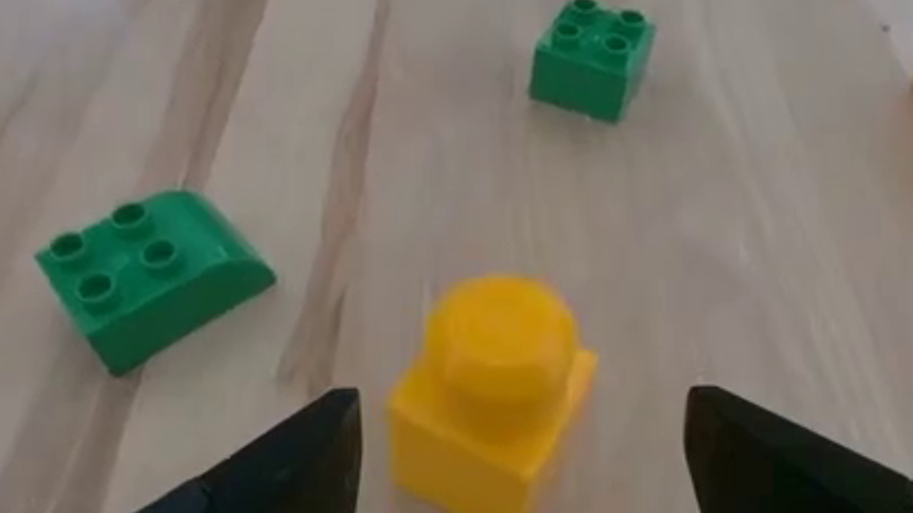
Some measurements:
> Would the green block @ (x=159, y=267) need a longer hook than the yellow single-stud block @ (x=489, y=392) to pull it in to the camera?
yes
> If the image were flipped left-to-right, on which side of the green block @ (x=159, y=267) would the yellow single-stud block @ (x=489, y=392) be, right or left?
left
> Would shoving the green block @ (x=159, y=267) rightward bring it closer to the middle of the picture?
yes
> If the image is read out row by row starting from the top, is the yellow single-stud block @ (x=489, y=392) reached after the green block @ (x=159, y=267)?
yes
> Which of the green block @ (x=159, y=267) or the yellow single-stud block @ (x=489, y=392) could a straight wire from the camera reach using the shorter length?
the yellow single-stud block
